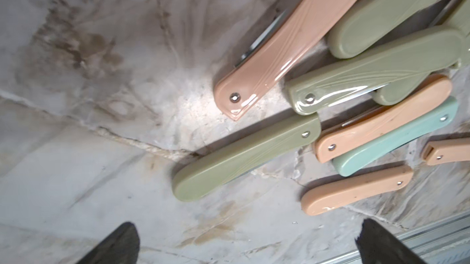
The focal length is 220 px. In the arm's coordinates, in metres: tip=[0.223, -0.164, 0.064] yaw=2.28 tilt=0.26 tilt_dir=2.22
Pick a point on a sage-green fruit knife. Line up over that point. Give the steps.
Sage-green fruit knife: pixel (293, 132)
Spot straight below the gripper: (229, 160)
Error right in the image ≈ 0.039 m
Error up in the image ≈ 0.012 m
Image right, in the arm's axes = (cos(yaw), sin(yaw)) = (cos(2.28), sin(2.28)) = (-0.651, 0.759)
Image up, in the arm's axes = (-sin(yaw), cos(yaw)) = (-0.759, -0.651)
Move = error right × image right + error up × image up = 0.039 × (-0.651, 0.759) + 0.012 × (-0.759, -0.651) = (-0.034, 0.022) m
New position = tip + move = (0.223, -0.164) + (-0.034, 0.022) = (0.189, -0.142) m
Distance to move = √((-0.034)² + 0.022²) = 0.040 m
Lined up before moving (within 0.02 m)? 0.040 ≥ 0.02, so no
